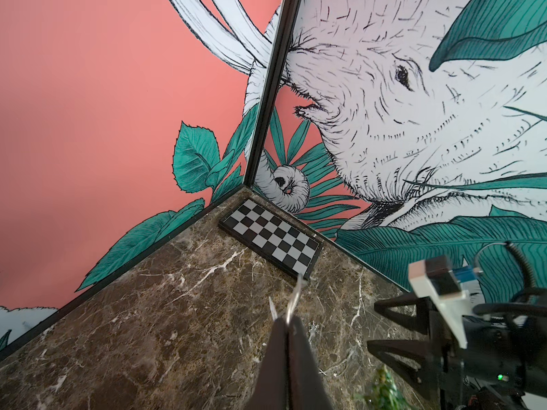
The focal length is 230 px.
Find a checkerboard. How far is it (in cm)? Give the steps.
Position in the image: (283, 245)
Edges: (230, 213), (313, 264)
Apparent size = √((313 − 230)² + (264 − 213)²) = 97 px
Actual size ≈ 27.2 cm
Depth = focal length × actual size / apparent size = 230 × 27.2 / 97 = 64.5 cm
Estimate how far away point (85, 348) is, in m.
0.388
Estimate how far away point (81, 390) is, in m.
0.352
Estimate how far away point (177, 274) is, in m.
0.524
